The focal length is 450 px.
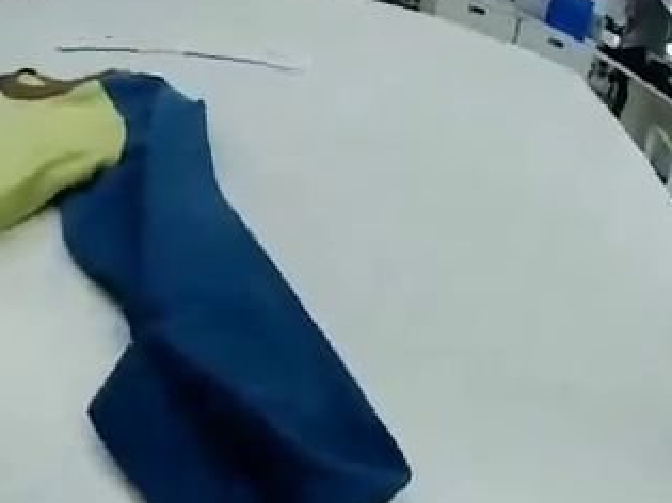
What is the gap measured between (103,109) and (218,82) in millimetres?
108

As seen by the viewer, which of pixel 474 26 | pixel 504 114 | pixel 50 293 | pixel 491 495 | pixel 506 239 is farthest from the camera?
pixel 474 26

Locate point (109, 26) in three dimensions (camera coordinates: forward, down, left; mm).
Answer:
(507, -326, 277)

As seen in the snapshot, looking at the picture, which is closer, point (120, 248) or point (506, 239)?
point (120, 248)

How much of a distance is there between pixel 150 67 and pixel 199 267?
0.305 meters

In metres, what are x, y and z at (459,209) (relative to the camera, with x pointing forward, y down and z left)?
(0.261, -0.026, -0.074)

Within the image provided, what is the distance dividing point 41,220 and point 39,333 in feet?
0.252

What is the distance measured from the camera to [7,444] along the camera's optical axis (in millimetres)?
107

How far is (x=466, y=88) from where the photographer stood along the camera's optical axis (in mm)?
466

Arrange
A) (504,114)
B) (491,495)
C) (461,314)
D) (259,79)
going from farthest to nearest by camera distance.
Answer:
(504,114) > (259,79) > (461,314) > (491,495)

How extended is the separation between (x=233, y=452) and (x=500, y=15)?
89.91 inches

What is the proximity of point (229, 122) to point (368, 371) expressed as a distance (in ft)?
0.671

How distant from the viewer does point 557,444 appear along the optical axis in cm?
15.5

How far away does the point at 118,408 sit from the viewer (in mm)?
120

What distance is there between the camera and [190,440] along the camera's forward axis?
118mm

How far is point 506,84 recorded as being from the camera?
0.536 m

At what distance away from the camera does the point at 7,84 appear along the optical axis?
32.0 centimetres

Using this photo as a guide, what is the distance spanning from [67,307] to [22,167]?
4.11 inches

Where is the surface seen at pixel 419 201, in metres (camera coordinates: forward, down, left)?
(0.258, -0.030, -0.049)

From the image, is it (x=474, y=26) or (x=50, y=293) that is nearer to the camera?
(x=50, y=293)

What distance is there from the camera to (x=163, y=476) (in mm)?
110

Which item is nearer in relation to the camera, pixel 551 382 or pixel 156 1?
pixel 551 382

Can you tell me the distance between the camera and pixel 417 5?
13.713ft
